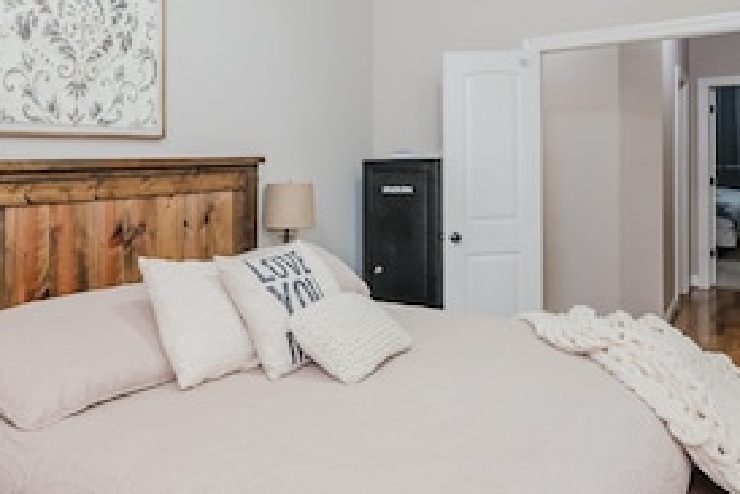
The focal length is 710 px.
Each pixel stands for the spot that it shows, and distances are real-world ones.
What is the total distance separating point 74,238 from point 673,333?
2.09 metres

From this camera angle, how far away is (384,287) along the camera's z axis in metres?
4.30

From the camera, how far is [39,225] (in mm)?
2358

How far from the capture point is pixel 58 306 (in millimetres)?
2047

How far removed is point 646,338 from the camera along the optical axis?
2248 millimetres

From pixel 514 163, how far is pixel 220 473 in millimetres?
3267

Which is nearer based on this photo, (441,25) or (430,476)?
(430,476)

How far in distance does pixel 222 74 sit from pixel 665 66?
150 inches

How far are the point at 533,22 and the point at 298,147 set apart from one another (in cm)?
162

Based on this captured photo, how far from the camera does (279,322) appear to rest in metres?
2.18

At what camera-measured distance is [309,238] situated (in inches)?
164

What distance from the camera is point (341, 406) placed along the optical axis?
6.11 ft

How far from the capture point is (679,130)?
255 inches

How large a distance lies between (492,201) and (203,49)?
6.52 ft

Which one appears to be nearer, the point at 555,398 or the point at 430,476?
the point at 430,476

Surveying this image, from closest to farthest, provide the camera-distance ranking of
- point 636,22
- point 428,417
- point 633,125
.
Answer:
point 428,417 < point 636,22 < point 633,125

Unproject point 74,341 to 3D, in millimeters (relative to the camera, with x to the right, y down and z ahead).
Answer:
(-814, 252, 1870)

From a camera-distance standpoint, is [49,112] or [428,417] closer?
[428,417]

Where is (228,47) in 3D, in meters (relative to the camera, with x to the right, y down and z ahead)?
(-0.72, -1.00, 3.38)

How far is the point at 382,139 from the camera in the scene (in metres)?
4.76

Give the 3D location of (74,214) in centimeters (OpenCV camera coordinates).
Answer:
(-110, -12, 248)

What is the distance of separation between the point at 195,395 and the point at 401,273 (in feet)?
7.93

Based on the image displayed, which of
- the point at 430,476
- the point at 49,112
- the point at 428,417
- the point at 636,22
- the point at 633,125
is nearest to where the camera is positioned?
the point at 430,476
